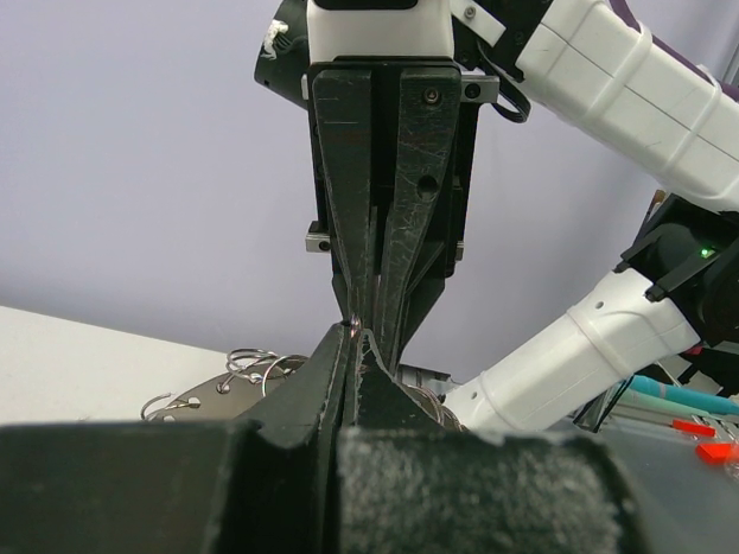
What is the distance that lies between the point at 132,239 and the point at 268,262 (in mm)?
207

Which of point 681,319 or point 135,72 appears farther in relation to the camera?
point 135,72

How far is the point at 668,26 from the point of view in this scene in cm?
54.9

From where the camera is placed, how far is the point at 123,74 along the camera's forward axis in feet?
1.970

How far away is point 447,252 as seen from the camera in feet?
0.714

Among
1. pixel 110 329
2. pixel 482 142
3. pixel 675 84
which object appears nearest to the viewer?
pixel 675 84

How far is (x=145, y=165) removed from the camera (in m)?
0.642

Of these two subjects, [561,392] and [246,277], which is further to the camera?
[246,277]

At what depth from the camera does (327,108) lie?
0.177 m

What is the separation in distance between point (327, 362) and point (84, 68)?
26.61 inches

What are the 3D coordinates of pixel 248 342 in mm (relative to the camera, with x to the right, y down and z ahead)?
(-190, 102, 730)

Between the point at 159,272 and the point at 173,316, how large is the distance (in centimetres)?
7.3

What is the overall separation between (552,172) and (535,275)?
0.467 feet

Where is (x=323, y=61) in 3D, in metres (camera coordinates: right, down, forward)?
(-0.018, -0.085, 0.184)

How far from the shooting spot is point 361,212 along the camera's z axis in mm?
181

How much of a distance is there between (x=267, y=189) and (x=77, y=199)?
28.5cm

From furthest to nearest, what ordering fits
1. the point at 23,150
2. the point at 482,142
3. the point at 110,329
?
the point at 110,329, the point at 23,150, the point at 482,142

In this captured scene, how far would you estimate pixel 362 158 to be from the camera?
0.180 meters

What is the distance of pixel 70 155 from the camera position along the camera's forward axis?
646 millimetres

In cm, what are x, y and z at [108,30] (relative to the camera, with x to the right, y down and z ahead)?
(-32.8, -31.0, 58.2)

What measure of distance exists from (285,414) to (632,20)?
283 millimetres

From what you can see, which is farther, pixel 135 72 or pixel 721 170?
pixel 135 72

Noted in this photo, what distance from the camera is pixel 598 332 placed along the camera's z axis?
33.2cm
